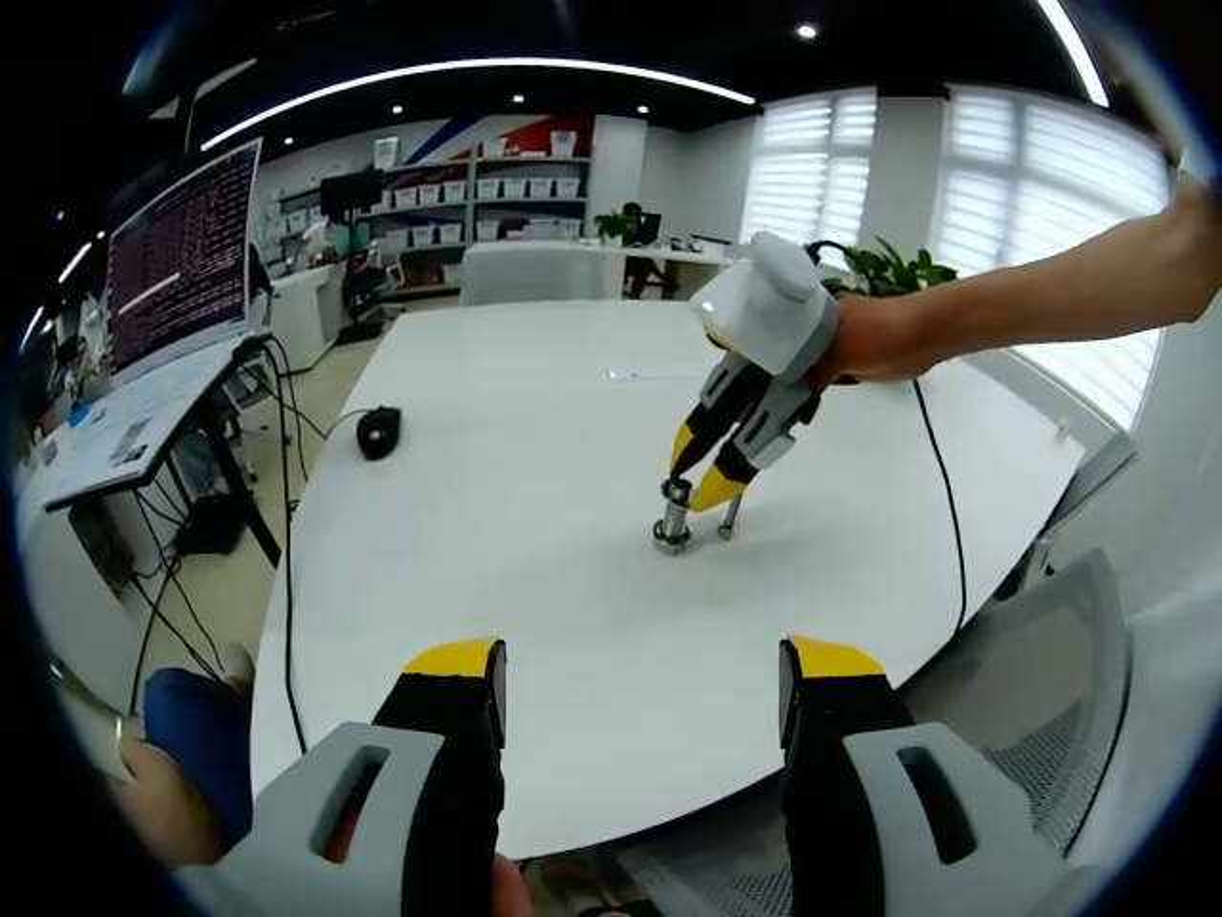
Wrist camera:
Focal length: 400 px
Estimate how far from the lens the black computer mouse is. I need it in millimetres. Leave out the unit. 415
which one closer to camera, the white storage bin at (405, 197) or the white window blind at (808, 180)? white window blind
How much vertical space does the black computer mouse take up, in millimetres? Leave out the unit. 34
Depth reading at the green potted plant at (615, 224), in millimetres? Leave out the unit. 2924
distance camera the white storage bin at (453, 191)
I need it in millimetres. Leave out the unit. 3425
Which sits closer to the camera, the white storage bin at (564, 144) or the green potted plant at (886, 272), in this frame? green potted plant
